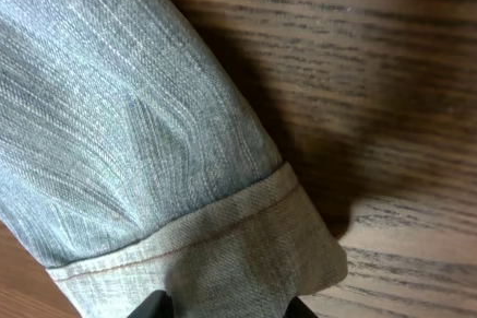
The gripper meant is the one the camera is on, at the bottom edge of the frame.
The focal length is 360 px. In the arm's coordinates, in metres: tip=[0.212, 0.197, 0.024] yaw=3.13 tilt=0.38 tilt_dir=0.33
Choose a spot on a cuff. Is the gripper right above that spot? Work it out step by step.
Cuff: at (248, 254)
Where the gripper would land: (223, 306)
Error right in the picture ≈ 0.004 m
Error up in the picture ≈ 0.013 m
Picture right, in the arm's axes = (cos(yaw), sin(yaw)) = (cos(3.13), sin(3.13)) = (-1.000, 0.012)
Picture up, in the arm's axes = (-sin(yaw), cos(yaw)) = (-0.012, -1.000)
Move = error right × picture right + error up × picture up = 0.004 × (-1.000, 0.012) + 0.013 × (-0.012, -1.000) = (-0.004, -0.013) m
New position = tip + move = (0.212, 0.197) + (-0.004, -0.013) = (0.208, 0.184) m
Distance to move = √((-0.004)² + (-0.013)²) = 0.014 m
Lined up (within 0.02 m)? 0.014 < 0.02, so yes
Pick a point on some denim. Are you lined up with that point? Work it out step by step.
Denim: at (56, 90)
Where the gripper would land: (223, 306)
Error right in the picture ≈ -0.061 m
Error up in the picture ≈ 0.047 m
Picture right, in the arm's axes = (cos(yaw), sin(yaw)) = (cos(3.13), sin(3.13)) = (-1.000, 0.012)
Picture up, in the arm's axes = (-sin(yaw), cos(yaw)) = (-0.012, -1.000)
Move = error right × picture right + error up × picture up = -0.061 × (-1.000, 0.012) + 0.047 × (-0.012, -1.000) = (0.060, -0.048) m
New position = tip + move = (0.212, 0.197) + (0.060, -0.048) = (0.272, 0.149) m
Distance to move = √(0.060² + (-0.048)²) = 0.077 m
Lined up (within 0.02 m)? 0.077 ≥ 0.02, so no
